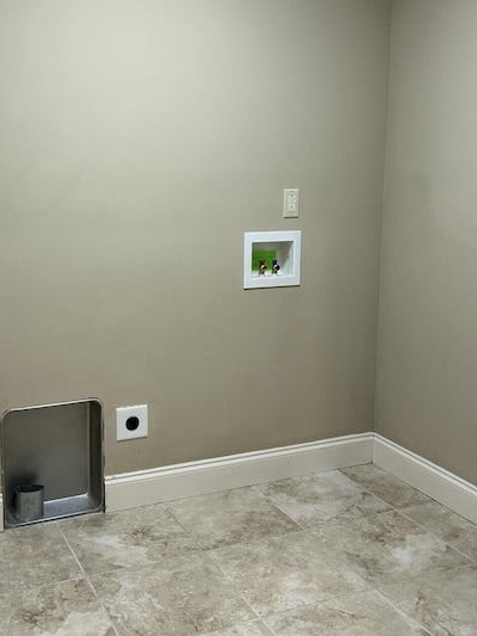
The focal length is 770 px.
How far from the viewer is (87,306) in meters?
2.73

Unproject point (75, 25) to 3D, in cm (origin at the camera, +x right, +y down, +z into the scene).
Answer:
(-55, -99, 250)

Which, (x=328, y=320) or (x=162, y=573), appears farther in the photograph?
(x=328, y=320)

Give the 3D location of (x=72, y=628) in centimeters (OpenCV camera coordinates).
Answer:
(-47, 87, 220)

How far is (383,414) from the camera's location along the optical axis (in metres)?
3.36

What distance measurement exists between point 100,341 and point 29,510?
65cm

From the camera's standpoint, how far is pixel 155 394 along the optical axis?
2.92m

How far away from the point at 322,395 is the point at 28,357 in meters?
1.25

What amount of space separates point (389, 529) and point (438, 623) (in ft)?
1.79

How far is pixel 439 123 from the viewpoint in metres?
2.88

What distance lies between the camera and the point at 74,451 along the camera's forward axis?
2.91 m

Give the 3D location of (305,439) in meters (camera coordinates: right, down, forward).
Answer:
(0.28, 0.50, 3.28)

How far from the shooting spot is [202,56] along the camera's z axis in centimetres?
273

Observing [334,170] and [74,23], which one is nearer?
[74,23]

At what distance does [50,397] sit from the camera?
273 cm

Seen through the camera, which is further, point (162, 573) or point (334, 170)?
point (334, 170)

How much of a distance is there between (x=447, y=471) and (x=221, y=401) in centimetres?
90

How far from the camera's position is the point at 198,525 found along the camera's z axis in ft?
9.27

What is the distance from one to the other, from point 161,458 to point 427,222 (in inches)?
53.8

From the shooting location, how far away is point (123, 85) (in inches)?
103

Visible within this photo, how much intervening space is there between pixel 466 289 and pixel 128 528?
1493 mm
